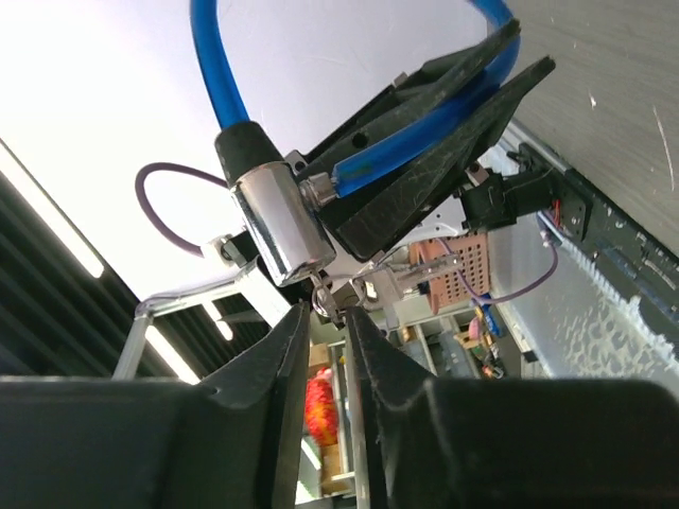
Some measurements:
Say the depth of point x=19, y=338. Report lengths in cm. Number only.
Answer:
199.4
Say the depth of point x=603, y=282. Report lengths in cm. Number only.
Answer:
55.7
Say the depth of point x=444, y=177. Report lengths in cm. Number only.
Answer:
21.6
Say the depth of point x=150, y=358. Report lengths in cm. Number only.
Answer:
301.4
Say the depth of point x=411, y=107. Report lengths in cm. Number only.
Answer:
18.6
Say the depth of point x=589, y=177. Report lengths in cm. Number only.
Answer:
52.5
